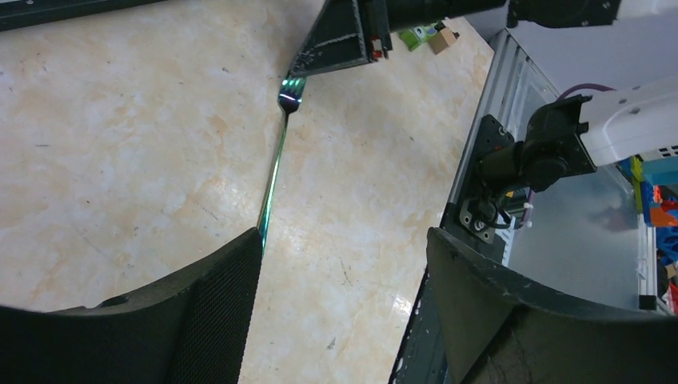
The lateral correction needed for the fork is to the left.
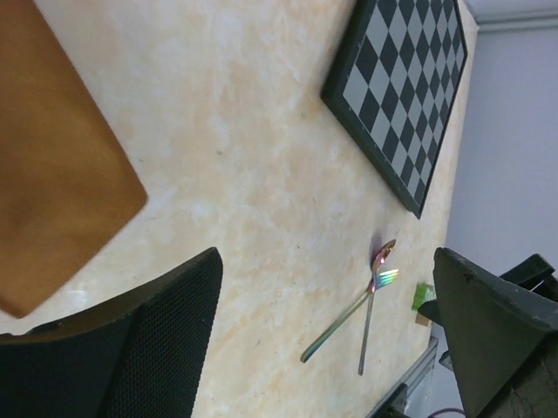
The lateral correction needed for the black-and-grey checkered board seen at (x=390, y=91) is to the right.
